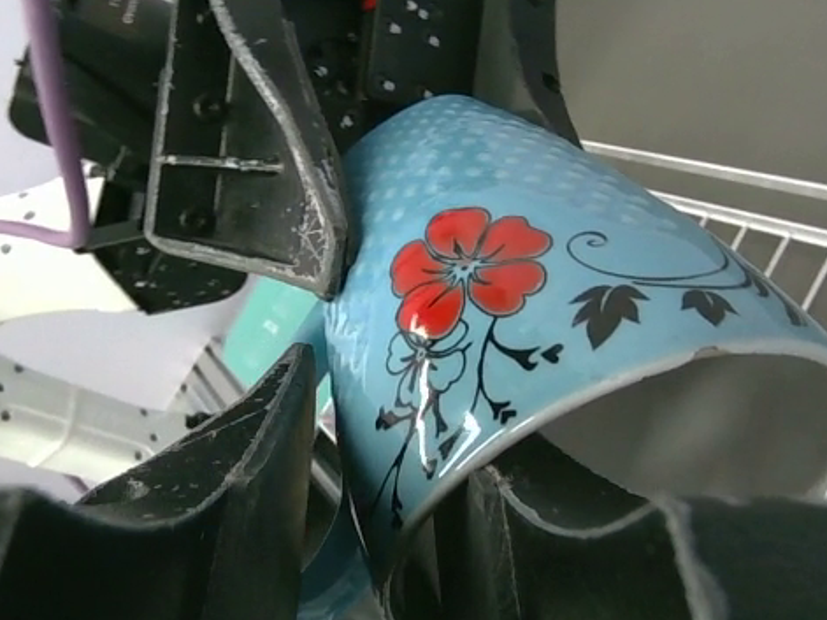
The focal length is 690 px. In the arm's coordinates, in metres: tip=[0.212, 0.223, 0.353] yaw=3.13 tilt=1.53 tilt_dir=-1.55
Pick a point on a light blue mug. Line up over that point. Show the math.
Light blue mug: at (524, 294)
Going straight down, the gripper lands at: (813, 597)
Offset right in the picture ~ 0.049 m, ignoring height (the point only appears left of the landing spot because of the viewpoint)
Offset up in the picture ~ -0.016 m, ignoring height (the point only appears above the landing spot because of the viewpoint)
Picture right, in the arm's axes = (cos(yaw), sin(yaw)) = (cos(3.13), sin(3.13)) = (-1.000, 0.012)
Picture up, in the arm's axes = (-sin(yaw), cos(yaw)) = (-0.012, -1.000)
Move = offset right * picture right + offset up * picture up = 0.049 * (-1.000, 0.012) + (-0.016) * (-0.012, -1.000) = (-0.049, 0.017) m
Goal = tip + move = (0.212, 0.223) + (-0.049, 0.017) = (0.163, 0.240) m
Distance to move = sqrt((-0.049)**2 + 0.017**2) = 0.052 m
Lined up already (within 0.02 m)? 0.052 >= 0.02, so no
